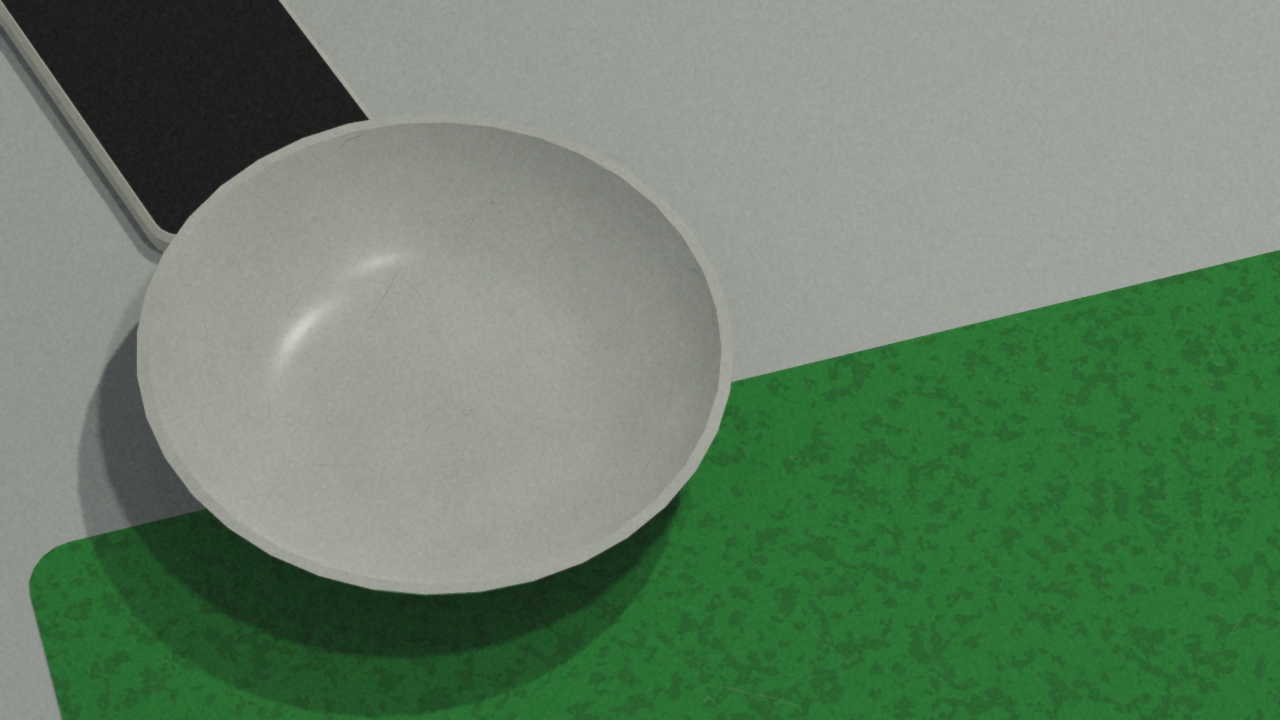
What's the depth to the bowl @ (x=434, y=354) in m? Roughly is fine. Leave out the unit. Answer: 0.86
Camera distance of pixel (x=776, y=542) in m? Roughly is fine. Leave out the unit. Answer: 0.83
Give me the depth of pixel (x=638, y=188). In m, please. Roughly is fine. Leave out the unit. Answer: 0.86
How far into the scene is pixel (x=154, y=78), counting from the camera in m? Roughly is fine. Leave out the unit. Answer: 0.90
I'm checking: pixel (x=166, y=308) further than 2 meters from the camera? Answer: no
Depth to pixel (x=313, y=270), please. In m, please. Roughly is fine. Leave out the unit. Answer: 0.87
